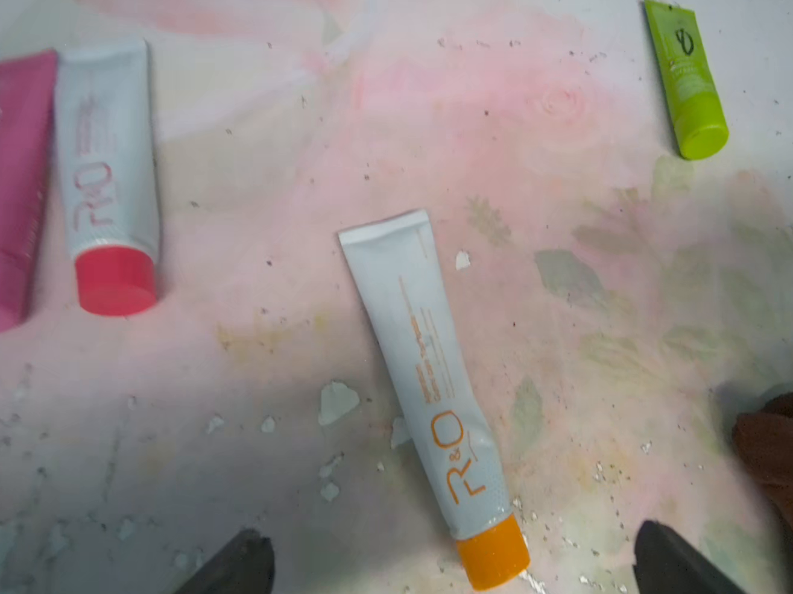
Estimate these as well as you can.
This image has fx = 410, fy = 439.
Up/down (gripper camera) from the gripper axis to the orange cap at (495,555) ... Down
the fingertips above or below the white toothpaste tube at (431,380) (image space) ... Below
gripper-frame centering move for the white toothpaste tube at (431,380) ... Left 1.2cm, down 3.9cm
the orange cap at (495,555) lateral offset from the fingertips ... Right 1.7cm
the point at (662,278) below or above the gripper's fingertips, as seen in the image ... Above
